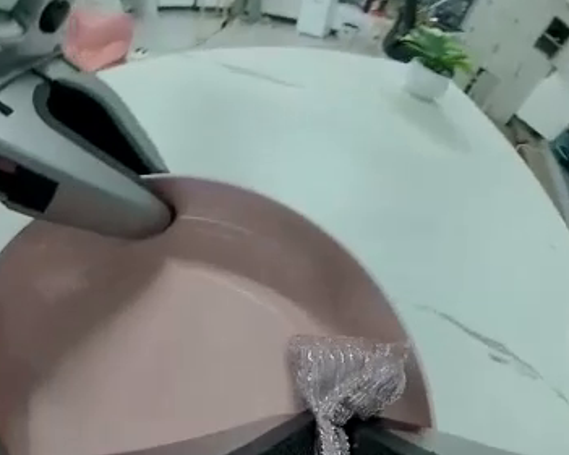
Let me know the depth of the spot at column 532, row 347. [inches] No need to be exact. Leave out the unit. 5
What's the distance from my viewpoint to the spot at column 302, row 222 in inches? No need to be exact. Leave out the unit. 5
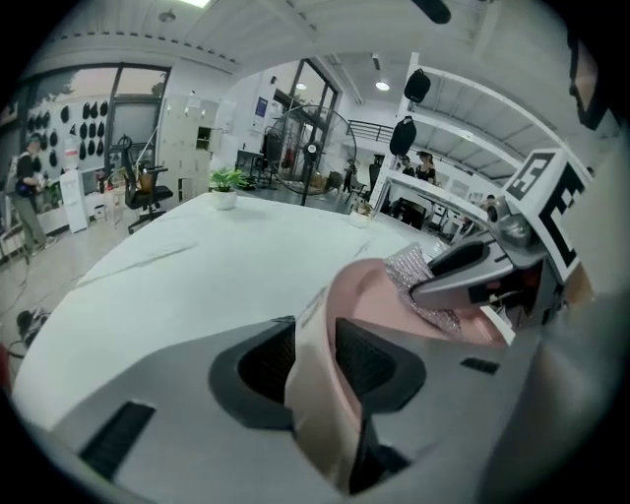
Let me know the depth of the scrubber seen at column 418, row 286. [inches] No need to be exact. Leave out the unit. 5
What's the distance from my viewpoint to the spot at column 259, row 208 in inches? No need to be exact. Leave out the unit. 15
